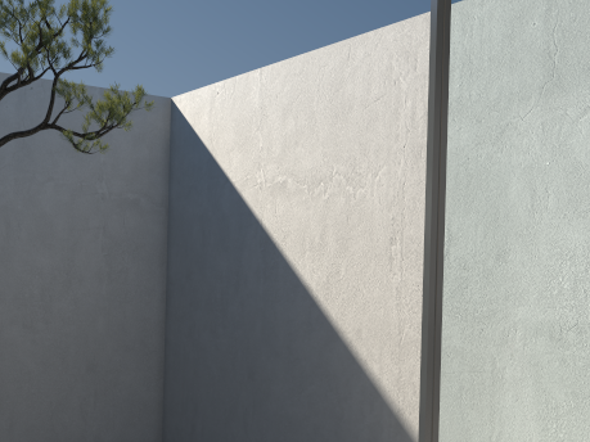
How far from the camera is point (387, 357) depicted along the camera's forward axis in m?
6.65

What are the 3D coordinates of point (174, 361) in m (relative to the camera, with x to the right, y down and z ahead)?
(-0.93, 1.08, 8.68)

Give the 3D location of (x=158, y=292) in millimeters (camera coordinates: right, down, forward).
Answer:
(-1063, 554, 8825)

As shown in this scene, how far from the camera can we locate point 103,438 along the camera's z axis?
8.45m

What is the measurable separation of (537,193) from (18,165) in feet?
19.7

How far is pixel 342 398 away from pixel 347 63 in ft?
6.78

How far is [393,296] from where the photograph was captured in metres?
6.65

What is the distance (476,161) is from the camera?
272 cm

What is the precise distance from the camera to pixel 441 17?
105 inches

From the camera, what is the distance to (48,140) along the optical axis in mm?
8379

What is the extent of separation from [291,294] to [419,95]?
1.64 metres

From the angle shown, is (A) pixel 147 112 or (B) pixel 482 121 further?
(A) pixel 147 112

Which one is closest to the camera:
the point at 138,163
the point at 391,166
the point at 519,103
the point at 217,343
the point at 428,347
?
the point at 428,347

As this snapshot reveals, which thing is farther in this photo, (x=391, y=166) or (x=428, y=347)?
(x=391, y=166)

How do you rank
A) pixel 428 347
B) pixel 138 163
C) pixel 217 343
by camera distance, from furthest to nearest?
1. pixel 138 163
2. pixel 217 343
3. pixel 428 347

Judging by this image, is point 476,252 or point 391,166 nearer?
point 476,252

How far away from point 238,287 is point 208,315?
0.43 m

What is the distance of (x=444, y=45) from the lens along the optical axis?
2662 millimetres

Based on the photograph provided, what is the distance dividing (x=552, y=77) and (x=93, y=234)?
239 inches

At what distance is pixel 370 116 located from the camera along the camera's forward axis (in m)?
6.97

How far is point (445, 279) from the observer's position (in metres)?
2.64

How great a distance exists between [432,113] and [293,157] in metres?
4.97

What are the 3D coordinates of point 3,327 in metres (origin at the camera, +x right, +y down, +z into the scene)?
(-2.11, 0.76, 8.06)
